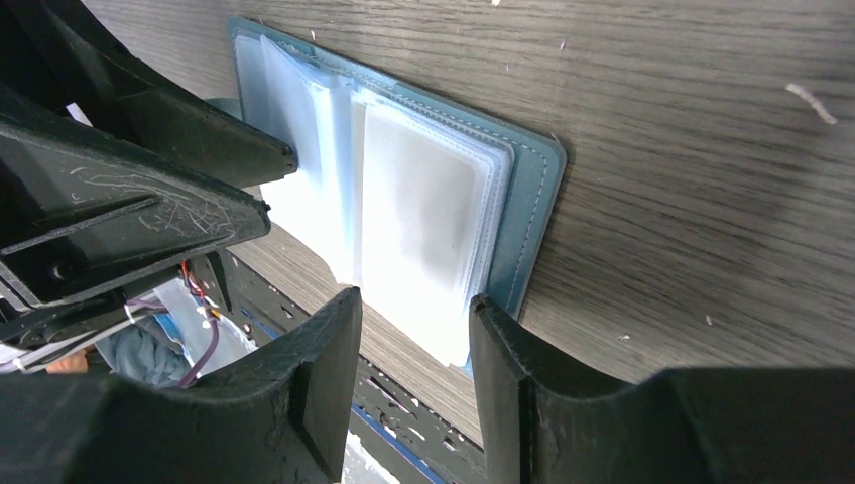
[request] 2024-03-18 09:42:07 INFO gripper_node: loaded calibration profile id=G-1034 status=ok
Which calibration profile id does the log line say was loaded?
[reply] Profile G-1034
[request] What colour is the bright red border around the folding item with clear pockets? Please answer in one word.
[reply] Blue
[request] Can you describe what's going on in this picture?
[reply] A flat blue item with translucent pockets, like an open card holder or wallet, lies on a wood-grain surface with a few small scraps scattered about. Dark gripper fingers reach in from the bottom, and another black mechanical part comes in from the left. Beyond the table edge there are cables and some cluttered items.
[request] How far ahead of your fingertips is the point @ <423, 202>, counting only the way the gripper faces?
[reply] 19 millimetres
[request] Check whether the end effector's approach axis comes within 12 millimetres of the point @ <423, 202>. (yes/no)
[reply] no
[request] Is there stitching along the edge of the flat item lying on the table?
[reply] Yes, a line of stitching runs along its edge.
